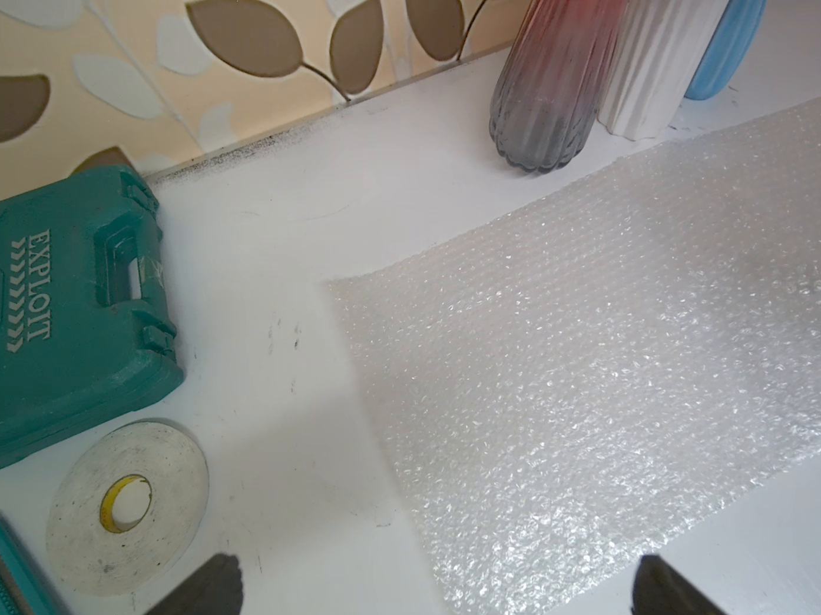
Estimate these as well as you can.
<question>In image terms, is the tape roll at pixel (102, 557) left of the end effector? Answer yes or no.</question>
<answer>Yes.</answer>
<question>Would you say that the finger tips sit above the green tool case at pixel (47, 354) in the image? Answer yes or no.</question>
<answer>No.</answer>
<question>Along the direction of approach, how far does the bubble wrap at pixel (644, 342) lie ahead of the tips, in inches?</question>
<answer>9.6in.</answer>
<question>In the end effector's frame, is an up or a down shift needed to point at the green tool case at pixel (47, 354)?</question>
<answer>Down.</answer>
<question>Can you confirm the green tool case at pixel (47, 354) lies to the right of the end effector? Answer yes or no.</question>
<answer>No.</answer>
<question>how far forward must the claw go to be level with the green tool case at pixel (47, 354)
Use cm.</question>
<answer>22.1cm.</answer>
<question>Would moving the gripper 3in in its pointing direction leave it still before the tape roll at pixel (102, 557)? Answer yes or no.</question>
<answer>Yes.</answer>
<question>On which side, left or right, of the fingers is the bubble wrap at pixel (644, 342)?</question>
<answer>Right.</answer>
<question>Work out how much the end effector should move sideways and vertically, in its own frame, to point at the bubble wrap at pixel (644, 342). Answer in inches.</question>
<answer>7.1in right and 2.4in down.</answer>
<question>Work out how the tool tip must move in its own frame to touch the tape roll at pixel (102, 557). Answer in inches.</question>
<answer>10.0in left, 7.1in down and 5.4in forward.</answer>
